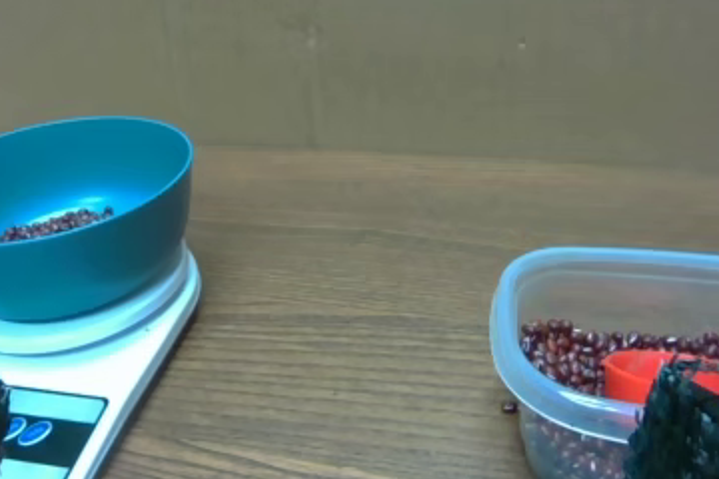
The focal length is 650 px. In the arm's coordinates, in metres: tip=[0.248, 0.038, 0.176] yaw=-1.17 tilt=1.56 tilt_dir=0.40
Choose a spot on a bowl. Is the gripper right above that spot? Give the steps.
Bowl: pixel (96, 162)
Spot straight below the gripper: below the picture
Error right in the picture ≈ -0.170 m
Error up in the picture ≈ 0.348 m
Picture right, in the arm's axes = (cos(yaw), sin(yaw)) = (cos(-1.17), sin(-1.17)) = (0.390, -0.921)
Picture up, in the arm's axes = (-sin(yaw), cos(yaw)) = (0.921, 0.390)
Move = error right · picture right + error up · picture up = -0.170 · (0.390, -0.921) + 0.348 · (0.921, 0.390) = (0.254, 0.292) m
Goal = tip + move = (0.248, 0.038) + (0.254, 0.292) = (0.502, 0.330) m
Length of the move = √(0.254² + 0.292²) = 0.387 m
Lined up (within 0.02 m)? 0.387 ≥ 0.02, so no
